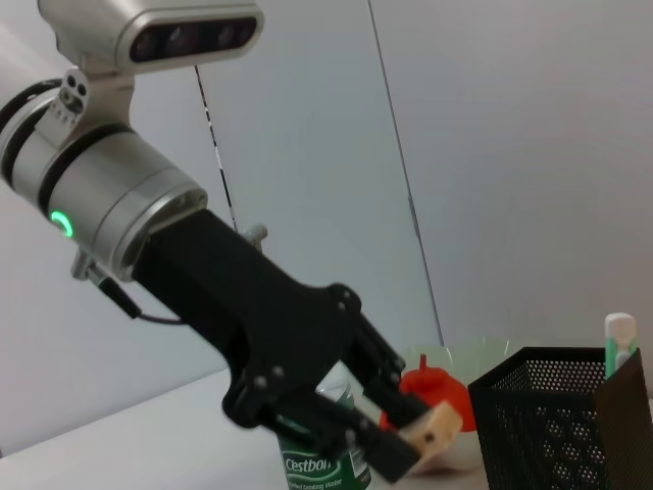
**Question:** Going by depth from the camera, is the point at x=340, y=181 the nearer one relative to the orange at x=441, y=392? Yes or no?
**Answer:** no

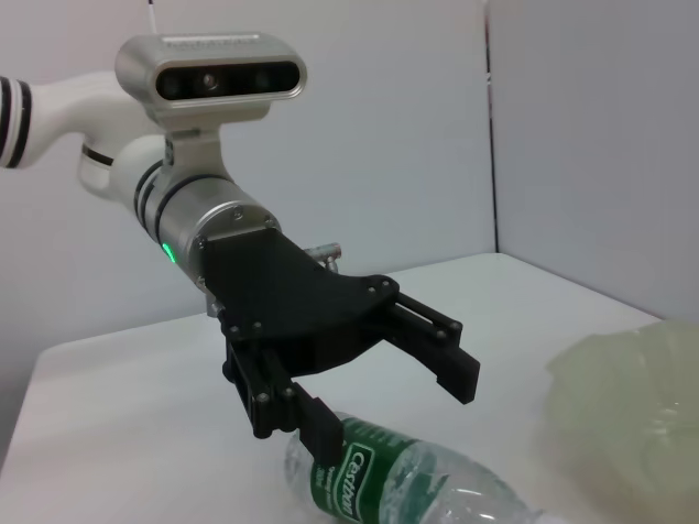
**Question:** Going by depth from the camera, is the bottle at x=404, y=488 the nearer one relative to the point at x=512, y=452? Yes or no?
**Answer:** yes

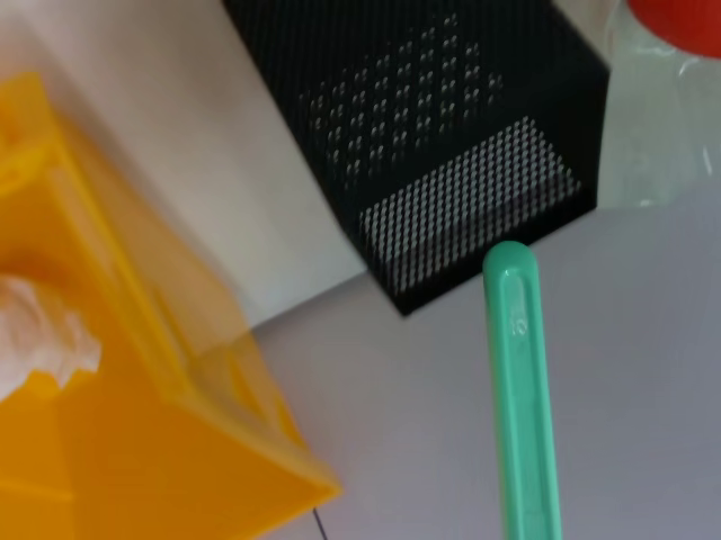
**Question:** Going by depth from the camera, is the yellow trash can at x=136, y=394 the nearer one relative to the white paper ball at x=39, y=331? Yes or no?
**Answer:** no

